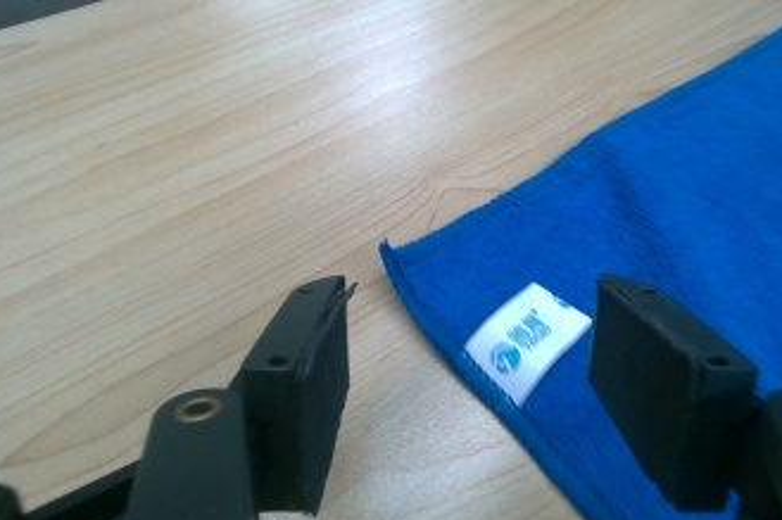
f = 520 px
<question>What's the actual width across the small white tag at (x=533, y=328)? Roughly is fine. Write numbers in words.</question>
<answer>twenty-two millimetres</answer>
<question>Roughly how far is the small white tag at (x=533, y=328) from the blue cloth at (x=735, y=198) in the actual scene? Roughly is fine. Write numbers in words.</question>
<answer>ninety-two millimetres</answer>
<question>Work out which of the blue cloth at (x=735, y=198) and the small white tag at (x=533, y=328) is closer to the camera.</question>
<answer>the small white tag</answer>
